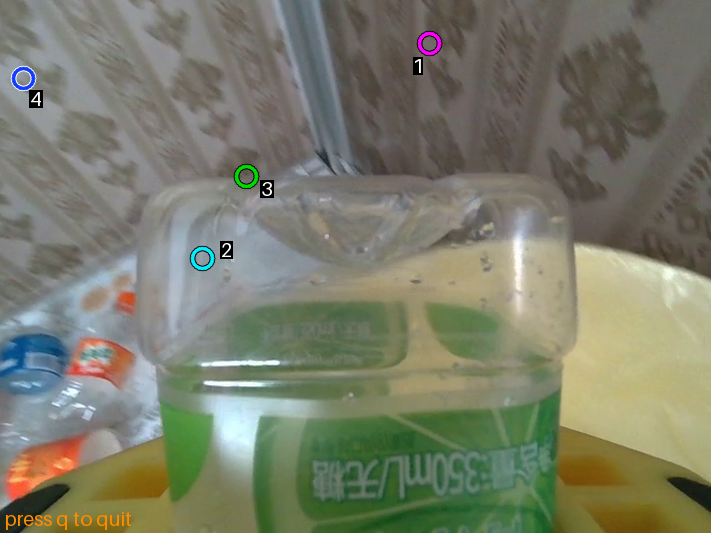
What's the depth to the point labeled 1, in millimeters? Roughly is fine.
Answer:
around 348 millimeters
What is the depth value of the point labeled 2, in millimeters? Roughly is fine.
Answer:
around 63 millimeters
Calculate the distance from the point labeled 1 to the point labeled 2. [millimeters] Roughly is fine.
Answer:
around 346 millimeters
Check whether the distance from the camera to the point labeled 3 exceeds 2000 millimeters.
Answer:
no
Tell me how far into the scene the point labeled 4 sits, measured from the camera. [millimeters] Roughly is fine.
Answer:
around 436 millimeters
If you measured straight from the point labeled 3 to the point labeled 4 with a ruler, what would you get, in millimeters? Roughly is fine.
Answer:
around 289 millimeters
